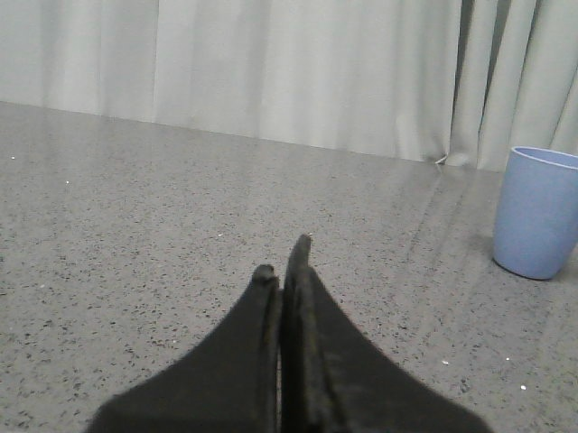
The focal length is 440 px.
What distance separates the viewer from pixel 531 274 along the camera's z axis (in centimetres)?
39.2

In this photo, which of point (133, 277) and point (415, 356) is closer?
point (415, 356)

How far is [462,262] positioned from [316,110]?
43.3cm

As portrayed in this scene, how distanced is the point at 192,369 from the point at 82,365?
0.187 metres

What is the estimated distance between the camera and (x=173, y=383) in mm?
64

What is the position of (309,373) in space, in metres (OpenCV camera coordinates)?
(0.003, 0.029, 0.073)

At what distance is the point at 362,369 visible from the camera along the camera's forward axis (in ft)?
0.232

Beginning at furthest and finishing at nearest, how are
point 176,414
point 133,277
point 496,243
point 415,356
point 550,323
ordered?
point 496,243 > point 550,323 > point 133,277 > point 415,356 > point 176,414

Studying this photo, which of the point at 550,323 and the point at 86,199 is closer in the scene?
the point at 550,323

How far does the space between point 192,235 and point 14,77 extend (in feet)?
1.900

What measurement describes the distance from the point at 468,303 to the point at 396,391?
30.5 centimetres

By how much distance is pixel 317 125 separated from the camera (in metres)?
0.782

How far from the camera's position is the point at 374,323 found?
295mm

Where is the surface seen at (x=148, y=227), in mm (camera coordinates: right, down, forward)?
(-122, 27, 384)

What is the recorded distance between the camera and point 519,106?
2.556ft

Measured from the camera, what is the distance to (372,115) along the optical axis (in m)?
0.774

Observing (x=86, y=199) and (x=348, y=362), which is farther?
(x=86, y=199)

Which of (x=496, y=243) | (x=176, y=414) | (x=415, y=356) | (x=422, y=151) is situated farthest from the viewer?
(x=422, y=151)

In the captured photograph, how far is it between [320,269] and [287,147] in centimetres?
42.4

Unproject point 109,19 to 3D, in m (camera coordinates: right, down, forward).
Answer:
(-0.287, -0.283, 0.713)

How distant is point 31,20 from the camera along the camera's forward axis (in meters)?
0.715

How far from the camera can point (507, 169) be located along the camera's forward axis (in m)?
0.398

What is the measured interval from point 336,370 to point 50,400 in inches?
7.32
